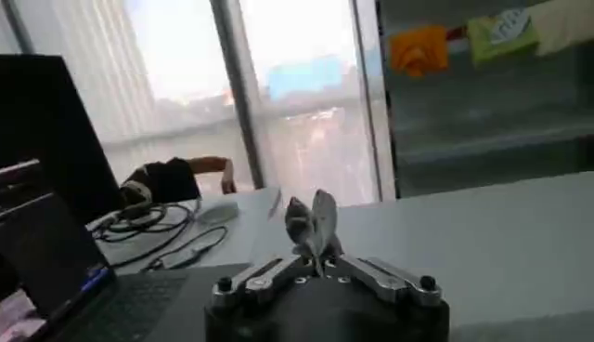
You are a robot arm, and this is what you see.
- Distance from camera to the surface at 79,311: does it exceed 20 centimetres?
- Yes
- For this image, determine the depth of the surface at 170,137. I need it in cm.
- About 193.2 centimetres
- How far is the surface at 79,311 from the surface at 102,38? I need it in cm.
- About 189.4 centimetres
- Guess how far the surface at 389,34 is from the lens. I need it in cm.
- About 139.4 centimetres
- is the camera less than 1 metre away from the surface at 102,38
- No
